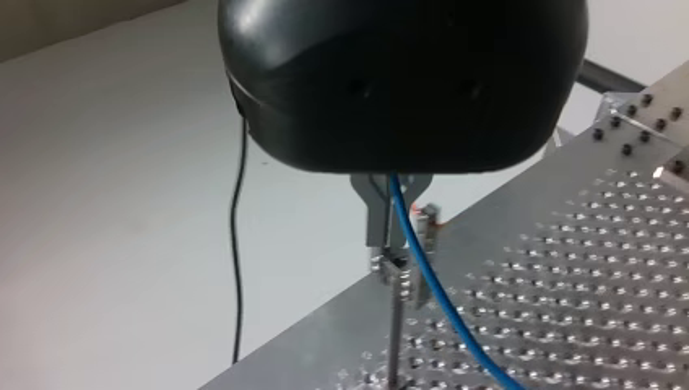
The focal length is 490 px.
[INFO] camera range to the small clip at [402, 273]: 8.6 inches
[INFO] Euclidean the thin post at [394, 342]–the small clip at [402, 273]: 2.6 inches
[INFO] true distance the surface at [236, 212] to the surface at [394, 343]: 45.2 inches
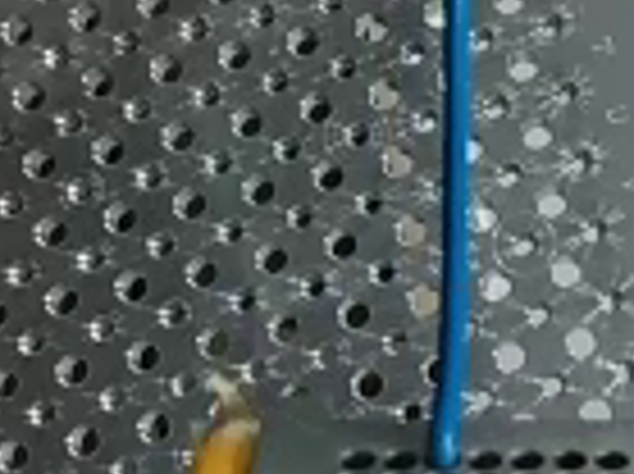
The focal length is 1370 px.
[INFO] camera range to the surface at [120, 230]: 15.6 inches
[INFO] Euclidean the surface at [171, 193]–the surface at [79, 458]: 3.0 inches
[INFO] true distance the surface at [244, 193] to the surface at [535, 107]: 3.4 inches
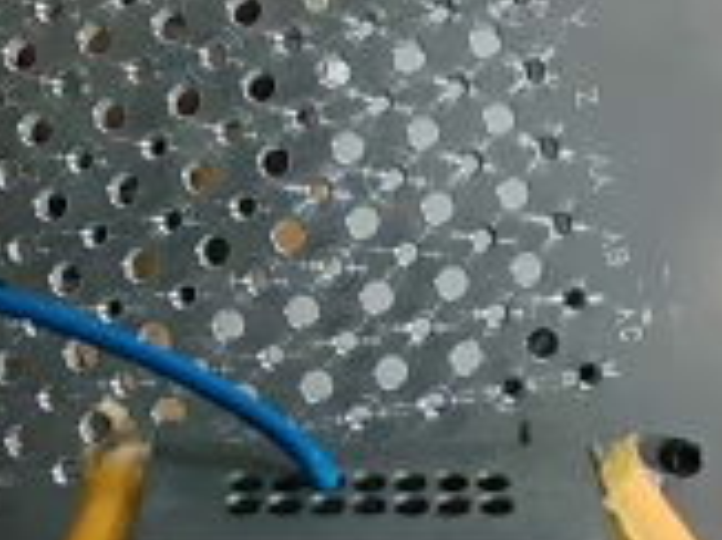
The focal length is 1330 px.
[INFO] camera range to the surface at [445, 24]: 13.6 inches
[INFO] Euclidean the surface at [462, 37]–the surface at [445, 24]: 0.2 inches
[INFO] true distance the surface at [312, 139] to the surface at [210, 130]: 1.1 inches
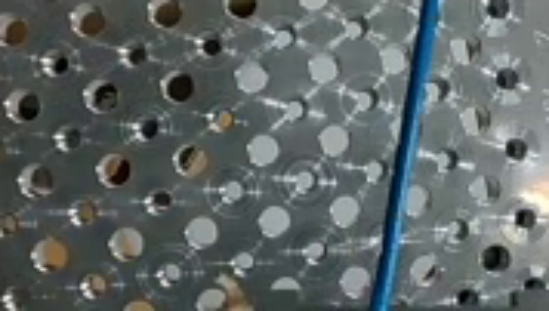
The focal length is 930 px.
[INFO] camera range to the surface at [112, 81]: 10.1 inches
[INFO] Euclidean the surface at [112, 81]–the surface at [325, 260]: 2.9 inches
[INFO] true distance the surface at [532, 26] to the surface at [211, 244]: 4.3 inches
